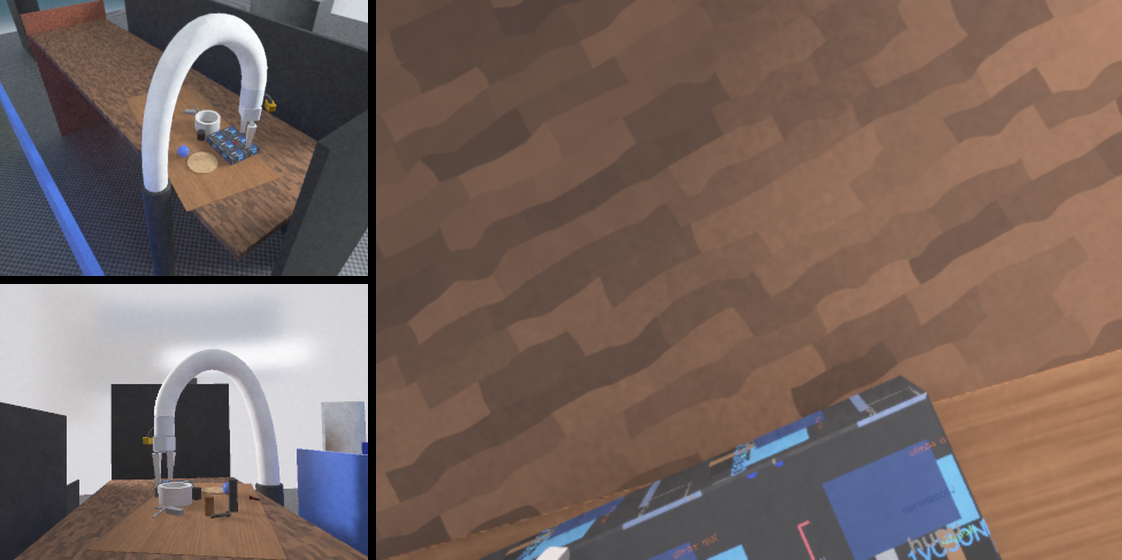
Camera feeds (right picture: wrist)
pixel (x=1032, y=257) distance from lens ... 6 in
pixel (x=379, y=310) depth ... 6 in
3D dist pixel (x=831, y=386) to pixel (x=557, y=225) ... 3 in
